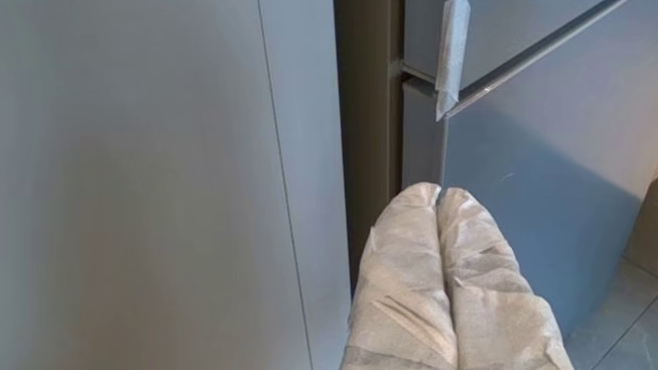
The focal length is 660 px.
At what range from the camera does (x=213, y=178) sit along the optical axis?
0.472 metres

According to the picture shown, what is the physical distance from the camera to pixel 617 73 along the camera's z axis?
0.722 metres

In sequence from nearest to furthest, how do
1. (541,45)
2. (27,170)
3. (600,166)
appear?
(27,170) → (541,45) → (600,166)

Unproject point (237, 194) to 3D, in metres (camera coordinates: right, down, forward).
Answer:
(-0.067, 0.008, 0.496)

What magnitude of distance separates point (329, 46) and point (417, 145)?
113 mm

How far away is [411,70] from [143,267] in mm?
245

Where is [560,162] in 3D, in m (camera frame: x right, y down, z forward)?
(0.263, -0.025, 0.727)

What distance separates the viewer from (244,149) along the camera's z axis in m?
0.480

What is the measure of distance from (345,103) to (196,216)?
0.172m

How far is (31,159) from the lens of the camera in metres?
0.368

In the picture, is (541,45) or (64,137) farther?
(541,45)

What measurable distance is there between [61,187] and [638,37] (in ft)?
2.022

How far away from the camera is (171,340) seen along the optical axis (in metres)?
0.518

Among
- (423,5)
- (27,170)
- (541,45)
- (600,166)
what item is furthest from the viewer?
(600,166)

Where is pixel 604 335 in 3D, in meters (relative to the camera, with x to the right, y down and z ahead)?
(0.546, 0.296, 1.236)

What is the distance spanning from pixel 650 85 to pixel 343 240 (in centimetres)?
47.5

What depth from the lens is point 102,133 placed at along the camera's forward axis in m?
0.392

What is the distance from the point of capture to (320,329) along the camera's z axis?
683 millimetres

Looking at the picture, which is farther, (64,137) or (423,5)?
(423,5)

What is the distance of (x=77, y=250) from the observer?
41.5 cm

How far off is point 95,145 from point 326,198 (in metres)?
0.236

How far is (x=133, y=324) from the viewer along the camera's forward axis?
1.568ft

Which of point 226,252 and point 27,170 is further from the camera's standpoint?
point 226,252
